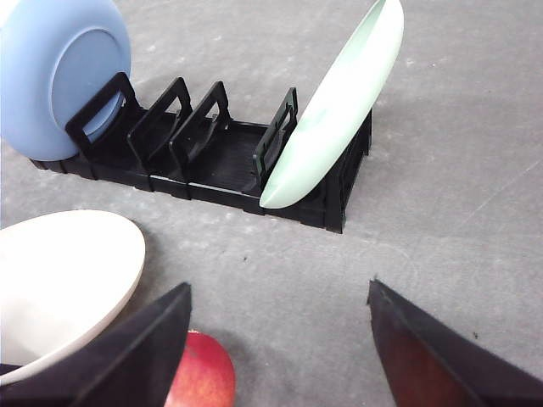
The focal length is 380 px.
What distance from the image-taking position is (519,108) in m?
0.42

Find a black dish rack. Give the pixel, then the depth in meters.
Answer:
(221, 170), 0.429 meters

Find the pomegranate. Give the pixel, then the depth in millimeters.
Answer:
[204,373], 235 millimeters

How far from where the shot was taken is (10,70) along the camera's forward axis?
1.084ft

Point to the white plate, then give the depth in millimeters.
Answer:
[59,271], 379 millimeters

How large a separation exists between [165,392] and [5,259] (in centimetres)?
38.5

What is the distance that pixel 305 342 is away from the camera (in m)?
0.30

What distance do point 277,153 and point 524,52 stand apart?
0.35 metres

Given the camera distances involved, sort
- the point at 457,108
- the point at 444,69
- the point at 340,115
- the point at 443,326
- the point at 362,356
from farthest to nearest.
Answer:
the point at 444,69, the point at 457,108, the point at 362,356, the point at 340,115, the point at 443,326

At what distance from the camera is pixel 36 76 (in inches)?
13.70

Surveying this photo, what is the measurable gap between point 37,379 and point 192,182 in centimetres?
33.3

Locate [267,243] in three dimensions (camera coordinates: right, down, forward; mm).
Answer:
(-11, 39, 362)

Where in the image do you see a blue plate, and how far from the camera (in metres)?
[59, 71], 0.370 metres

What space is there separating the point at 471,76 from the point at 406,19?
16.8cm

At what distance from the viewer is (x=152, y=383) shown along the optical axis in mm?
94

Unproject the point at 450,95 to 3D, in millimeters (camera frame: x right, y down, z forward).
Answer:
(201, -126, 454)

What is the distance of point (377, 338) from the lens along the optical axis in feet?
0.38

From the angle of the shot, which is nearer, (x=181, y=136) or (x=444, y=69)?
(x=181, y=136)

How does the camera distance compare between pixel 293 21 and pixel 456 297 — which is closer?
pixel 456 297

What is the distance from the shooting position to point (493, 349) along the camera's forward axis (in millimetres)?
275

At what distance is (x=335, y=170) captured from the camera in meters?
0.30
